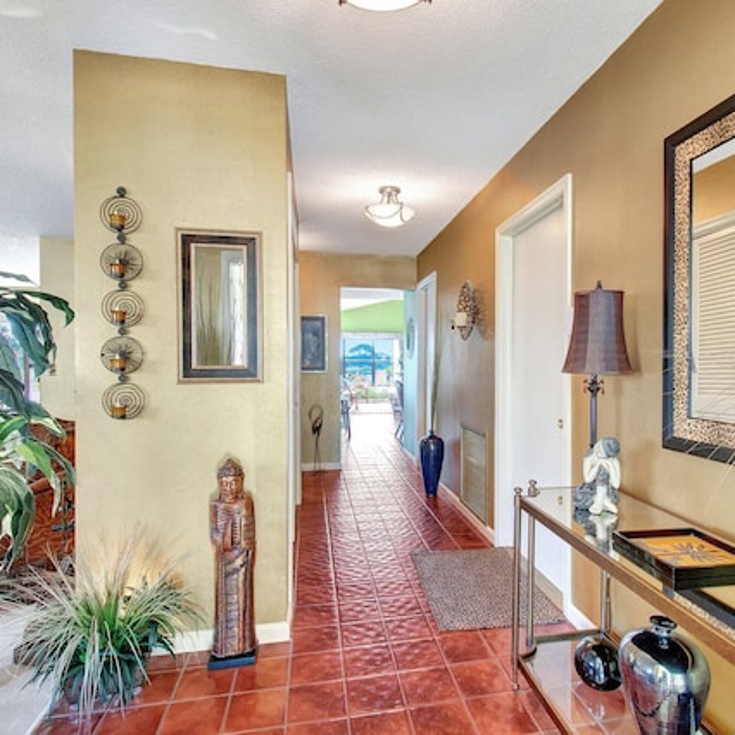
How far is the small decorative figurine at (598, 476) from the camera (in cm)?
186.0
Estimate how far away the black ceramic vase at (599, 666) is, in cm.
188.8
